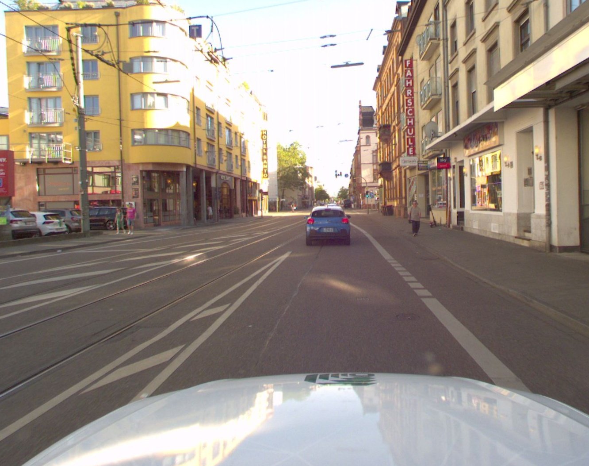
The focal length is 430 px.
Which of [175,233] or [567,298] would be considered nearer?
[567,298]

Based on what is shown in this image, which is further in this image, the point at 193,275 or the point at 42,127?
the point at 42,127

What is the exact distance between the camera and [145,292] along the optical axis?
8117 mm

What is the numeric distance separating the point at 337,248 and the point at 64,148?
2812 cm

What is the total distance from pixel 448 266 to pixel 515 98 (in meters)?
4.18

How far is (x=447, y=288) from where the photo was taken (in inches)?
304

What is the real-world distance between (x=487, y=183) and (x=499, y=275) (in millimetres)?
9905

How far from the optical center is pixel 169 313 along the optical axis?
6.51 metres

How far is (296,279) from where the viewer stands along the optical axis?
28.8ft

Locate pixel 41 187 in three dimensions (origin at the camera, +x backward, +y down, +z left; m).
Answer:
(-35.28, -3.54, 19.45)

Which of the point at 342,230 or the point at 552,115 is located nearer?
the point at 552,115

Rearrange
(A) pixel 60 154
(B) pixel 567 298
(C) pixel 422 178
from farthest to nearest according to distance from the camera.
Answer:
(A) pixel 60 154
(C) pixel 422 178
(B) pixel 567 298

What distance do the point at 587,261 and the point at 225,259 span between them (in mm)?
9054

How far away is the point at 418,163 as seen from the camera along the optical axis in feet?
82.1

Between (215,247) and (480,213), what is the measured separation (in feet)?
33.3

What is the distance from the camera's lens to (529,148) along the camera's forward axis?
1238 cm

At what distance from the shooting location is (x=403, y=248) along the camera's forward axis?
14.4 metres

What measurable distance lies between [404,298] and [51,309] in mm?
5518

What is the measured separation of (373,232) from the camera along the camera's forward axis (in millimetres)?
21877

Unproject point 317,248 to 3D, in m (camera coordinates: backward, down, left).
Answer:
(-14.99, 0.49, -0.86)

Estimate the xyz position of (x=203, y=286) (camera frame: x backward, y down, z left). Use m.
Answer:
(-8.39, 0.99, 1.67)

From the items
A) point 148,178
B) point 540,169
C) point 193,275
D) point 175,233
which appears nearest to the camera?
point 193,275

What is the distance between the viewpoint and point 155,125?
33.5 metres
